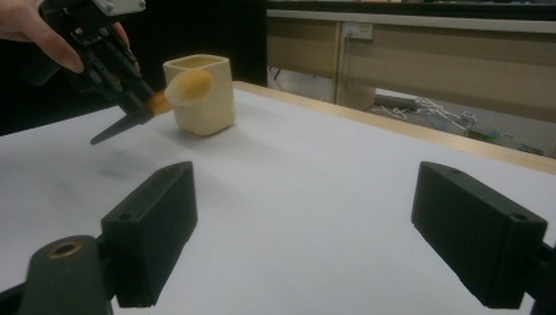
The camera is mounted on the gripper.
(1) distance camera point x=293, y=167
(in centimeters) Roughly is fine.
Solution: Approximately 37 cm
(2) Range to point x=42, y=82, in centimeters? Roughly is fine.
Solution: Approximately 33 cm
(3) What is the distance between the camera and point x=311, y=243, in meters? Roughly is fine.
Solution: Approximately 0.26 m
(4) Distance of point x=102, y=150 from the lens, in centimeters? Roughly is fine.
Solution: Approximately 42 cm
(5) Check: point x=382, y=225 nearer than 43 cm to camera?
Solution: Yes
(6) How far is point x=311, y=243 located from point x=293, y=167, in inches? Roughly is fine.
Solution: Approximately 5 in
